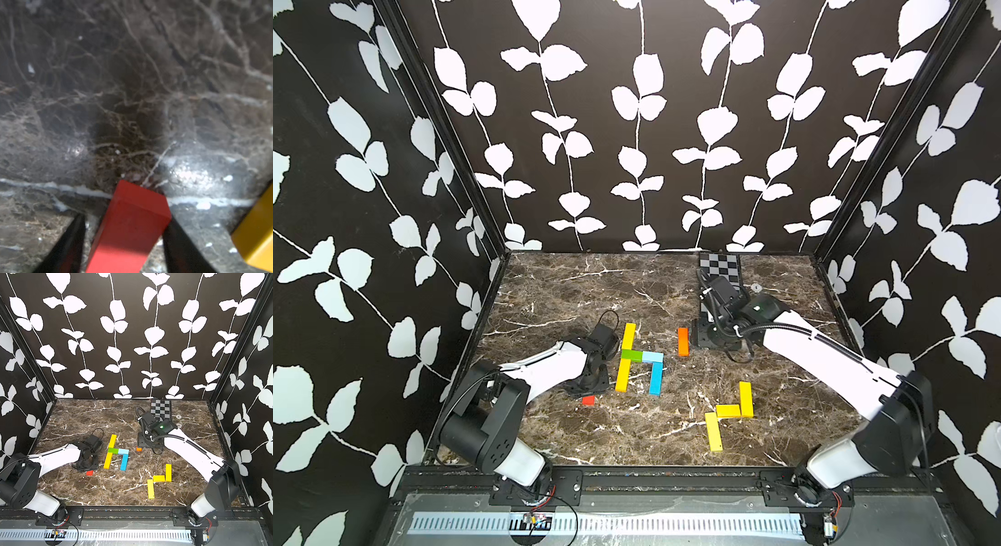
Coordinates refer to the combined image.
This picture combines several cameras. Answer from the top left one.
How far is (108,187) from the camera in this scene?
9.1cm

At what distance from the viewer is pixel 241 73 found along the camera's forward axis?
0.072m

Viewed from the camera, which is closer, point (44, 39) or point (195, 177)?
point (44, 39)

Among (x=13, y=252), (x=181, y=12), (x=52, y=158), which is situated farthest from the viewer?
(x=13, y=252)

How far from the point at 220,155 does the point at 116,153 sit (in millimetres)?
55

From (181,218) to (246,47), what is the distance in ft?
0.296

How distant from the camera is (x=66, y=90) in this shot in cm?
7.1

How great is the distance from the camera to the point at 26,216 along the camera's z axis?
9.7 cm

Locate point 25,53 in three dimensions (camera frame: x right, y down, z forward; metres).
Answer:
(-0.052, -0.036, 0.065)

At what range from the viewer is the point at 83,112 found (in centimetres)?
7.5

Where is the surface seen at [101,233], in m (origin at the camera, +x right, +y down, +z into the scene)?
(-0.019, 0.049, 0.082)

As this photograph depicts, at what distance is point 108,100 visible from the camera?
7.4cm

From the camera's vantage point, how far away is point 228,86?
7.4 centimetres

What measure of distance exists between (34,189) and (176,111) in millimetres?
94

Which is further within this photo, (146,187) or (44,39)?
(146,187)

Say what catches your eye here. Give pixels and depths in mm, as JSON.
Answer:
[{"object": "red block", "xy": [128, 226], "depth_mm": 80}]

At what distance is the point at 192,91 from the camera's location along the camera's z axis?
74 mm

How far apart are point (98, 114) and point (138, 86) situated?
0.023 meters
